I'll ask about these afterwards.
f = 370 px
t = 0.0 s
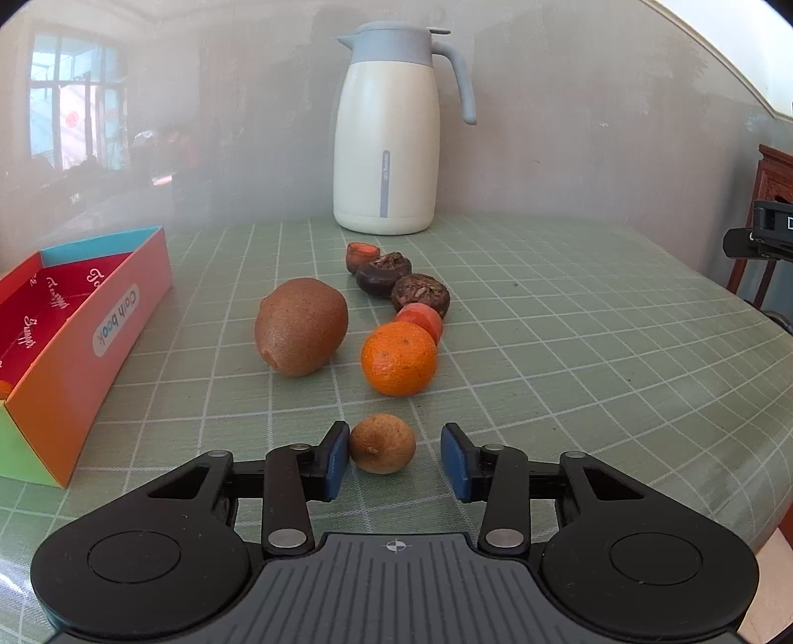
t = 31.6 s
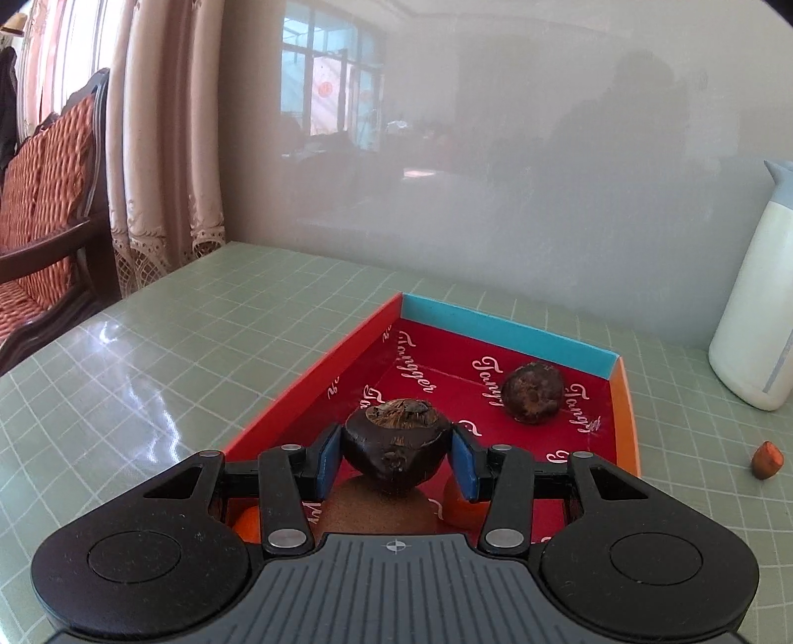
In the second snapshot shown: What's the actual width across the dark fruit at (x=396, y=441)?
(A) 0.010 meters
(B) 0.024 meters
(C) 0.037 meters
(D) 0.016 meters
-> (C)
